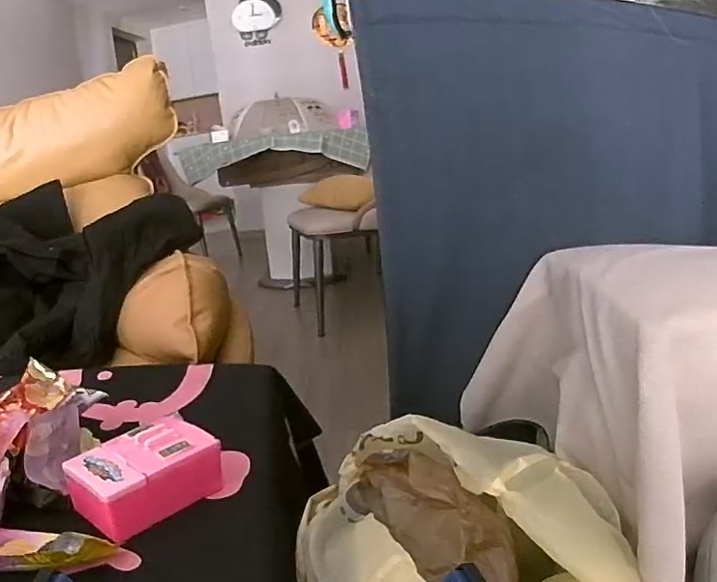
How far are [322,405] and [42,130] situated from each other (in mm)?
1178

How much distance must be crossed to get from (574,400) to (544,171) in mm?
242

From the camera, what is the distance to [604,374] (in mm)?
406

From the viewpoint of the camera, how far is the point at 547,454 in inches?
16.79

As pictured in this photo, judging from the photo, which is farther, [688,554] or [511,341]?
[511,341]

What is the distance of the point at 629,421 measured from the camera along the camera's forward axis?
0.361 meters

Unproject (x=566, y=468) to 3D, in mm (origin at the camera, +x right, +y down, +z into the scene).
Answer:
(160, 124, 417)

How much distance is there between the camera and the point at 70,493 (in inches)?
16.19

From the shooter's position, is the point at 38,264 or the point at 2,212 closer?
the point at 38,264

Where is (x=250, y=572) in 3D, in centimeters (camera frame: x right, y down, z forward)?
(-6.9, 18.6, 36.0)

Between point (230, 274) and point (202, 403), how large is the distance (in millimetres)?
2962

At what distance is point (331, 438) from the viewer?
167.4 centimetres

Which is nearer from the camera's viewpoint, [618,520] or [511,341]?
[618,520]

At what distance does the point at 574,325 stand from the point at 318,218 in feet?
6.467

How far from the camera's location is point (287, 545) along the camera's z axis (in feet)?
1.318

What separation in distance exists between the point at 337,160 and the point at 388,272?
2.031m

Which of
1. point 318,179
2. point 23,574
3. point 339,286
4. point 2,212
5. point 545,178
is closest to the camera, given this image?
point 23,574

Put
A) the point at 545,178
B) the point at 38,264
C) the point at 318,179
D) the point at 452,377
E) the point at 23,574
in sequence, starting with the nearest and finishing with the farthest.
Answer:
the point at 23,574, the point at 545,178, the point at 452,377, the point at 38,264, the point at 318,179

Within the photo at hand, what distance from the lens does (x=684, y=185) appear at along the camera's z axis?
573mm

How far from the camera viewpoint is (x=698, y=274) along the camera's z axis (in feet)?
1.367

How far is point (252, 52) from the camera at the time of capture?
4.303m

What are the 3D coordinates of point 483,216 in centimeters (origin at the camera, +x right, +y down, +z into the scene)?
(12.6, -7.8, 59.2)

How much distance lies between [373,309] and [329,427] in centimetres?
107.4
